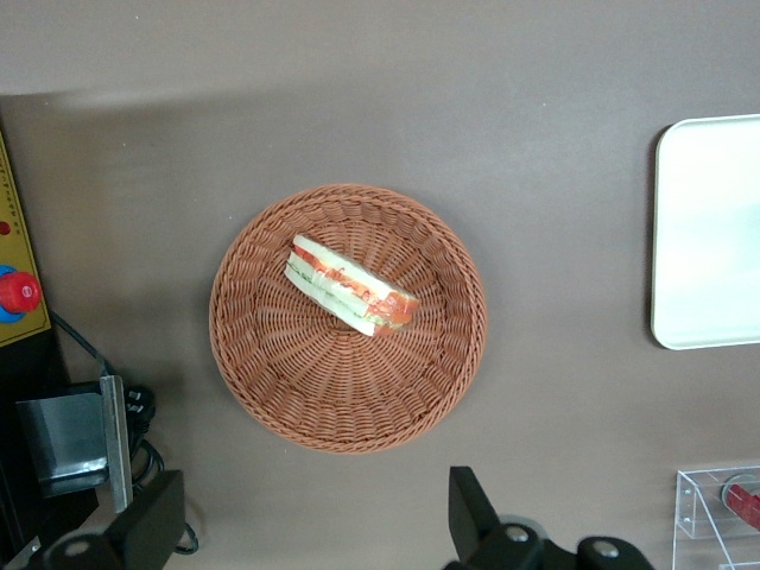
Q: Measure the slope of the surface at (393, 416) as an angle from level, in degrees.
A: Around 57 deg.
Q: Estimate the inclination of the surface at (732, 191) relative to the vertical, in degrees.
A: Around 90 deg.
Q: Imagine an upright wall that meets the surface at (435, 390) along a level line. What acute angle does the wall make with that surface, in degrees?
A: Around 29 deg.
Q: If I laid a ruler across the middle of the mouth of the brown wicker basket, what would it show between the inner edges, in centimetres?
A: Around 27.4 centimeters.
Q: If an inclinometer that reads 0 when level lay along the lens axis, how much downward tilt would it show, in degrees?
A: Around 80 deg.
